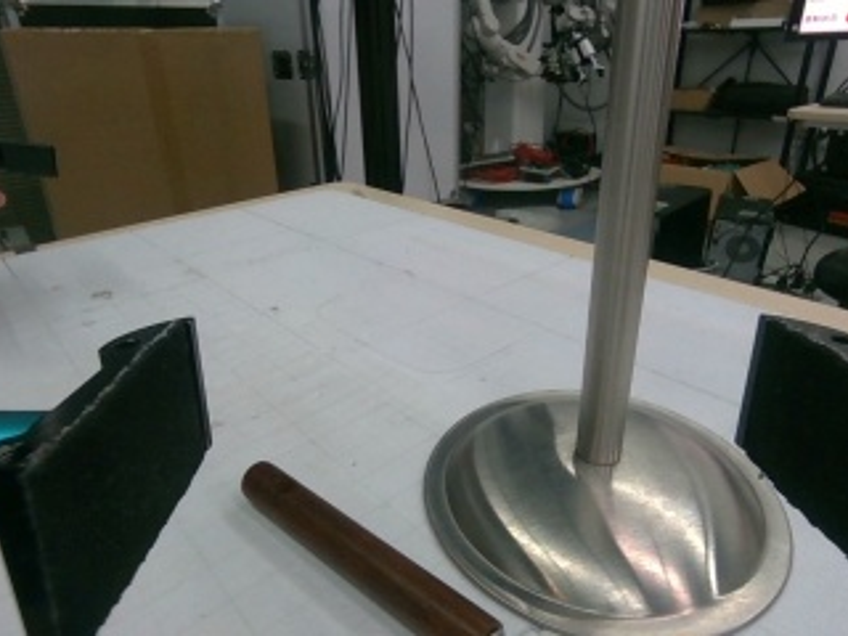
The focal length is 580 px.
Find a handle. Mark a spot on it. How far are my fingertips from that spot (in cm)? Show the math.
Where the fingertips would meet: pixel (455, 350), depth ≈ 11.2 cm
Handle: pixel (361, 557), depth ≈ 20.2 cm
Ahead = object depth - fingertip depth = 20.2 - 11.2 = 9.0 cm
Right of the fingertips ≈ -2.6 cm
Down from the fingertips ≈ 7.8 cm
Straight-line distance = √(ahead² + right² + down²) = √(9.0² + (-2.6)² + 7.8²) = 12.2 cm
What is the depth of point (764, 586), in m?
0.199
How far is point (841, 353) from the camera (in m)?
0.070
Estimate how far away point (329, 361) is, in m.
0.358
